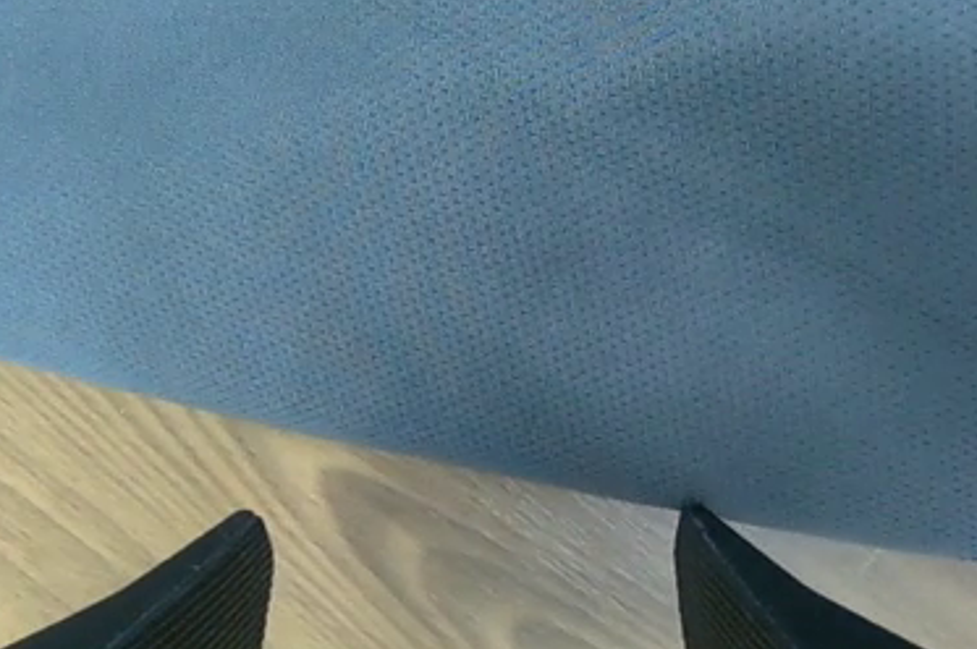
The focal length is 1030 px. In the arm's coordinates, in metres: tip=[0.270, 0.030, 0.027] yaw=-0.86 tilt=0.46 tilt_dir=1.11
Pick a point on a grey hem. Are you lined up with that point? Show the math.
Grey hem: pixel (527, 440)
Where the gripper would land: (488, 478)
Error right in the picture ≈ 0.007 m
Error up in the picture ≈ 0.011 m
Picture right, in the arm's axes = (cos(yaw), sin(yaw)) = (cos(-0.86), sin(-0.86)) = (0.652, -0.758)
Picture up, in the arm's axes = (-sin(yaw), cos(yaw)) = (0.758, 0.652)
Move = error right * picture right + error up * picture up = 0.007 * (0.652, -0.758) + 0.011 * (0.758, 0.652) = (0.013, 0.002) m
New position = tip + move = (0.270, 0.030) + (0.013, 0.002) = (0.283, 0.032) m
Length of the move = sqrt(0.013^2 + 0.002^2) = 0.013 m
Lined up (within 0.02 m)? 0.013 < 0.02, so yes
